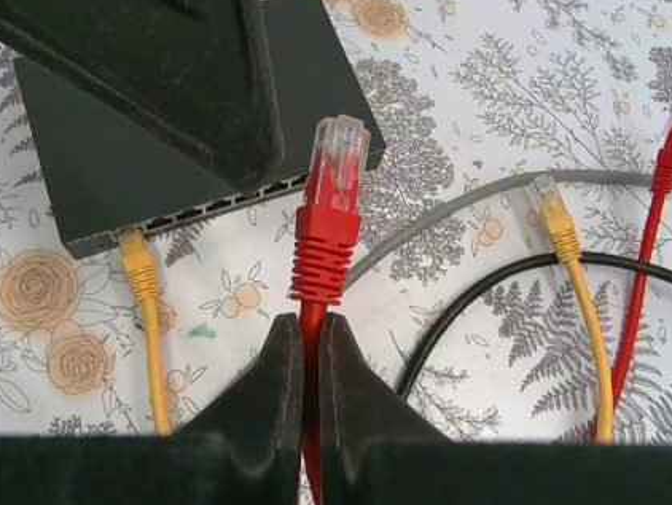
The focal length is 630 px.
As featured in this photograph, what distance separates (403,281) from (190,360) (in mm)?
110

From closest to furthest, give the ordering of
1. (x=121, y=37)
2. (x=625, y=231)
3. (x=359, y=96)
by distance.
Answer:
(x=121, y=37) → (x=359, y=96) → (x=625, y=231)

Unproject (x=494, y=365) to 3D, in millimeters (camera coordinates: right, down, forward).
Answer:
(77, 55, 307)

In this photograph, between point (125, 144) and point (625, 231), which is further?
point (625, 231)

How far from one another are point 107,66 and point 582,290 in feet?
0.851

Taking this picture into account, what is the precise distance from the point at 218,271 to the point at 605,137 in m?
0.230

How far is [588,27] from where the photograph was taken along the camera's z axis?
1.251 ft

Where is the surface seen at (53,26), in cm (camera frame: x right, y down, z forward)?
(-4.9, -3.9, 10.7)

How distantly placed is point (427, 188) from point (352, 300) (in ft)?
0.242

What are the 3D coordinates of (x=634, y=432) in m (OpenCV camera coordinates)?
(0.145, 0.087, 0.306)

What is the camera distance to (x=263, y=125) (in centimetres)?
12.5

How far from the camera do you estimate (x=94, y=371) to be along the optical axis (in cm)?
28.1

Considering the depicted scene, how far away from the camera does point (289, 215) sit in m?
0.317

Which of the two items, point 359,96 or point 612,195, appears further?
point 612,195

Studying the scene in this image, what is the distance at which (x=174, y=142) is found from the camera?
0.397ft

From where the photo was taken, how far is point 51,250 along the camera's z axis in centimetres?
29.5

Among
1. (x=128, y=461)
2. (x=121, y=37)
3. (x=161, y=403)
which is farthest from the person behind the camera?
(x=161, y=403)

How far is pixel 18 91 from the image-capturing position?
318mm

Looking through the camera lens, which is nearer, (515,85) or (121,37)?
(121,37)

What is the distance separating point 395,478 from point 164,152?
0.277m

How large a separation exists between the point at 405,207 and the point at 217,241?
0.098 m

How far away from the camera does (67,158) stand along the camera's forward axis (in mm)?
284

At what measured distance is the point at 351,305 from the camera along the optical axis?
30.7cm
